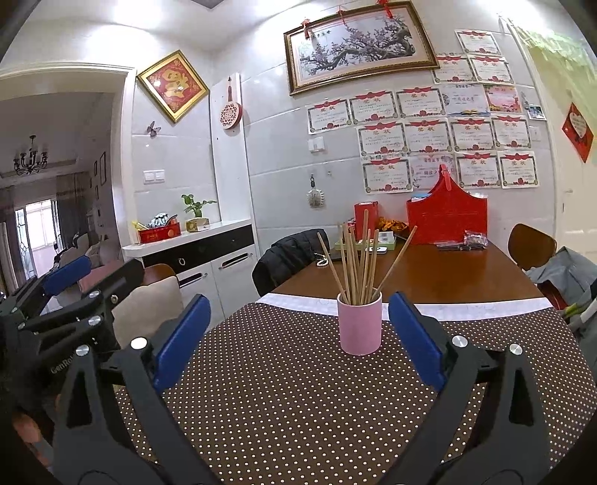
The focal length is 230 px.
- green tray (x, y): Green tray not visible.
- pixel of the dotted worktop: (x=299, y=410)
